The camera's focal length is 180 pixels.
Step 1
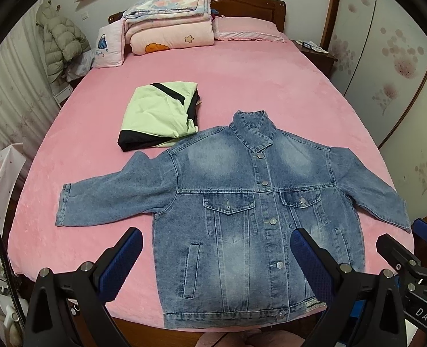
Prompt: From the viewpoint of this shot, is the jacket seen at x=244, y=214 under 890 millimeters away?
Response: yes

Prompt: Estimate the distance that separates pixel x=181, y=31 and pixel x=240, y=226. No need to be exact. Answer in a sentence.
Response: I'd say 1291 millimeters.

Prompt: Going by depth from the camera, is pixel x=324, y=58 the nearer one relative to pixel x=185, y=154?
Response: no

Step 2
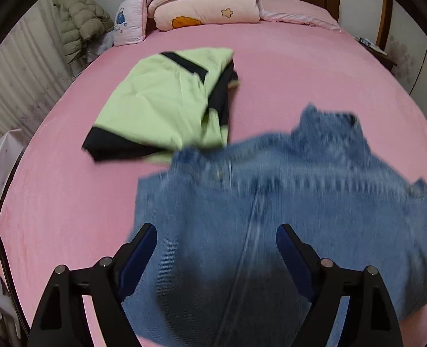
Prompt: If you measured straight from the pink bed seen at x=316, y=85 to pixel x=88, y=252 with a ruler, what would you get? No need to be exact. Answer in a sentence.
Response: They're about 590 millimeters apart.

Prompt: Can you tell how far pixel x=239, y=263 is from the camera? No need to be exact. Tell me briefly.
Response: 168 millimeters from the camera.

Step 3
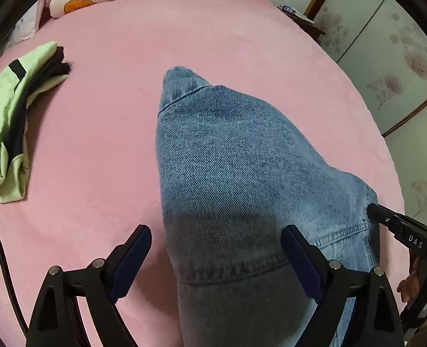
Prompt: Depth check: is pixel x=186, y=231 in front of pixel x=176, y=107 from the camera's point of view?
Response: yes

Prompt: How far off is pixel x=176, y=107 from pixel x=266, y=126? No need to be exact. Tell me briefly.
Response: About 76 millimeters, straight-line.

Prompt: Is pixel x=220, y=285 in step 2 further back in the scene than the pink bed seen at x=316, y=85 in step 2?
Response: no

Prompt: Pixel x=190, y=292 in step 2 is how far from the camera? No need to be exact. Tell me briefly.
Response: 150 millimeters, roughly.

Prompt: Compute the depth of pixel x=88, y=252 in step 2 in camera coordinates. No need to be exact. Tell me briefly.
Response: 206 millimeters, roughly.

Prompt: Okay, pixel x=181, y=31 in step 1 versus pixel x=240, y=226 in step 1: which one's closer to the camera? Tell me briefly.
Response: Going with pixel x=240, y=226 in step 1.

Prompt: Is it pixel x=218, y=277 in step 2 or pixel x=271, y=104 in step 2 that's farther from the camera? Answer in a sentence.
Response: That's pixel x=271, y=104 in step 2.

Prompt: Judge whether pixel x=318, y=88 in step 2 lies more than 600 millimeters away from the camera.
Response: no

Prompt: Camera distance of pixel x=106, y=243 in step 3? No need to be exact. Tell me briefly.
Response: Roughly 147 millimeters.

